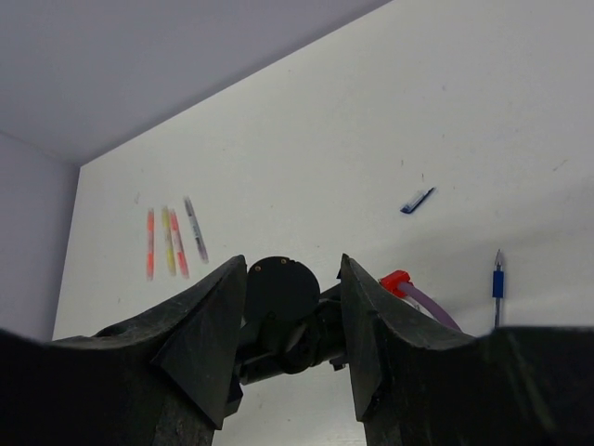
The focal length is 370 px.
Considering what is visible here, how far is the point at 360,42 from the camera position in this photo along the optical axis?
60.0 centimetres

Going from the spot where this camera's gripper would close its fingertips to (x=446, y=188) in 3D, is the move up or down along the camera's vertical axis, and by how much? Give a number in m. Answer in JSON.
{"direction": "up", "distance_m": 0.060}

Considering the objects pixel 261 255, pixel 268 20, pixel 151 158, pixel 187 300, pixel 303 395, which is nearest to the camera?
pixel 187 300

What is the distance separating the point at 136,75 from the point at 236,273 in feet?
2.377

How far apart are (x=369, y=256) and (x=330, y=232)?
2.77 inches

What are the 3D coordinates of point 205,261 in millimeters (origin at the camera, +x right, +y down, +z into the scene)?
(-171, 70, 630)

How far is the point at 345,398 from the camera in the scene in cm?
44.6

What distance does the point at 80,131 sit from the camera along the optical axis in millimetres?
848

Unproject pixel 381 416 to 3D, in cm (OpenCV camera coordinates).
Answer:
(1.5, 3.7, 6.8)

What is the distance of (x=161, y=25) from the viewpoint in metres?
0.617

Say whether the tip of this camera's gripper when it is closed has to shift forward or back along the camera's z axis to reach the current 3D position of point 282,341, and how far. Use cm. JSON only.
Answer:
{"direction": "forward", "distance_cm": 12.5}

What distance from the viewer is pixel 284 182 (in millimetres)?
593

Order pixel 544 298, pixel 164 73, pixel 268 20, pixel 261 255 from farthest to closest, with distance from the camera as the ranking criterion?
pixel 164 73
pixel 268 20
pixel 261 255
pixel 544 298

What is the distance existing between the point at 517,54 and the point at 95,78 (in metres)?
0.731

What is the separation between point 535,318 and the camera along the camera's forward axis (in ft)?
1.226

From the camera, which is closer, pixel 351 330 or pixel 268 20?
pixel 351 330

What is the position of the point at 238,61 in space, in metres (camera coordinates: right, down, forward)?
(-0.129, -0.307, 0.700)

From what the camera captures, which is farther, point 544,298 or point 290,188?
point 290,188

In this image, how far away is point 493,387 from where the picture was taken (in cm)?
3.5

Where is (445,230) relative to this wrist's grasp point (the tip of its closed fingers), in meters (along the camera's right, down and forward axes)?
(0.177, -0.006, 0.296)

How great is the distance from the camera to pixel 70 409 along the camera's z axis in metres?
0.046

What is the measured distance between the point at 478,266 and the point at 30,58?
32.11 inches

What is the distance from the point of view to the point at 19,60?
659 millimetres

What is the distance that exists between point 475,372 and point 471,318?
412mm

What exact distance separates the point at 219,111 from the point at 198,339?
706mm

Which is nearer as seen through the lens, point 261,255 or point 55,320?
point 261,255

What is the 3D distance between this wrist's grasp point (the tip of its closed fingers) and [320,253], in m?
0.375
